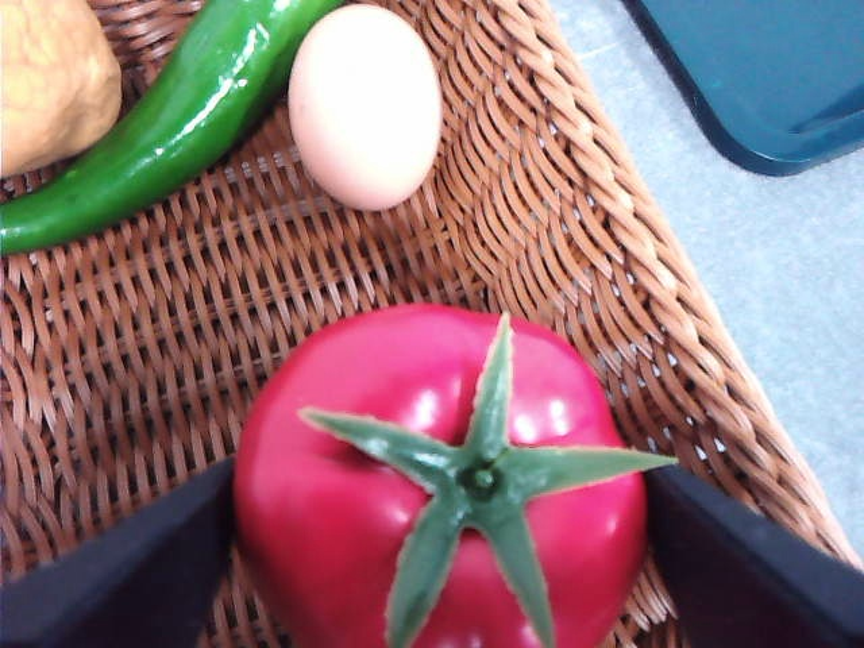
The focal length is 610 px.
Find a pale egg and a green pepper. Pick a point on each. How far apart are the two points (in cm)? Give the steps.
Pale egg: at (365, 105), depth ≈ 16.3 cm
Green pepper: at (162, 115), depth ≈ 17.6 cm
Gap in the image plane ≈ 5.9 cm
Depth gap = 17.6 - 16.3 = 1.3 cm
Total distance = √(gap in the image plane² + depth gap²) = √(5.9² + 1.3²) = 6.0 cm
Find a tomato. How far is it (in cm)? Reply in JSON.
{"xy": [439, 479], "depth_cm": 9.3}
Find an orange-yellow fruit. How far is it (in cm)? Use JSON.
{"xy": [47, 74], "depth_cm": 14.9}
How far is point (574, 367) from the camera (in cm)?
11.3
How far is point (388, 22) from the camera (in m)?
0.168
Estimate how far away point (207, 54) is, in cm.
17.4
